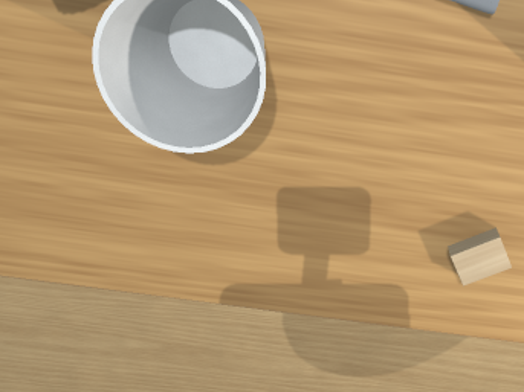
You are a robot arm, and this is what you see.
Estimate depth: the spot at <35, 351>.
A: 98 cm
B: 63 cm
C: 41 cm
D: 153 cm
D

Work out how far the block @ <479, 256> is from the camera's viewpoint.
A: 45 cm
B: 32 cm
A

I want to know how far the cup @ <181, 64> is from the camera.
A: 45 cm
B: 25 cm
A

